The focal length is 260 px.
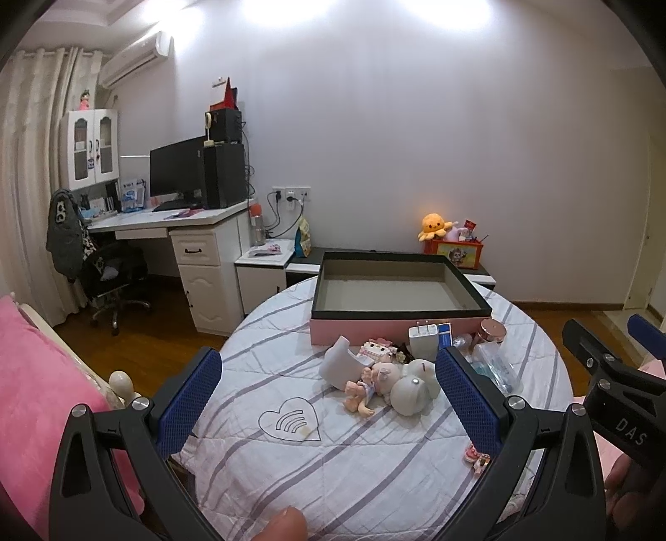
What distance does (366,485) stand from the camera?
17.2 cm

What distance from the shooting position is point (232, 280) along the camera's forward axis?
53.98 inches

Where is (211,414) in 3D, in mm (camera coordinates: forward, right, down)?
(243, -142, 168)

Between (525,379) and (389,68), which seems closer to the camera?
(525,379)

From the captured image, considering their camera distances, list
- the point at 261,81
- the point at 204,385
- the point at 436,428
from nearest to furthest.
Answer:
the point at 204,385
the point at 436,428
the point at 261,81

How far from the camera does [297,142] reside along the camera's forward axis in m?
1.431

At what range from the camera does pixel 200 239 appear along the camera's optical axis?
3.835 ft

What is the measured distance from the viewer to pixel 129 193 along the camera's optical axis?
1.644 m

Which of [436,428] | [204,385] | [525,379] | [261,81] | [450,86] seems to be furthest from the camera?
[261,81]

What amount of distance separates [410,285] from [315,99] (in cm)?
134.5

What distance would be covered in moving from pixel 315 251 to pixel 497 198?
4.091ft

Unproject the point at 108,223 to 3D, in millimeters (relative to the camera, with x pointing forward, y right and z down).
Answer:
(1318, -1625, -352)

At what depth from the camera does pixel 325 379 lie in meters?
0.285

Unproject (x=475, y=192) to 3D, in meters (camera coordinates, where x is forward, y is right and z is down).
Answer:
(1.403, 0.907, -0.497)

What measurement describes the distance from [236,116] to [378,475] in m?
1.664

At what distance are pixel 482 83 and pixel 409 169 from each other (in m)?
0.826

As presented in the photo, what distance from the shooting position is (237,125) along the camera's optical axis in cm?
129.2

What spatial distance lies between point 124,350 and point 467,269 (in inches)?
85.85

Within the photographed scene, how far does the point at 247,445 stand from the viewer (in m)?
0.209

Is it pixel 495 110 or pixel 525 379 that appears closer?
pixel 525 379

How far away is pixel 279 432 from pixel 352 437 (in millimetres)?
76

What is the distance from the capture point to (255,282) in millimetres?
1412

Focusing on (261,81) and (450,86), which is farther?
(261,81)
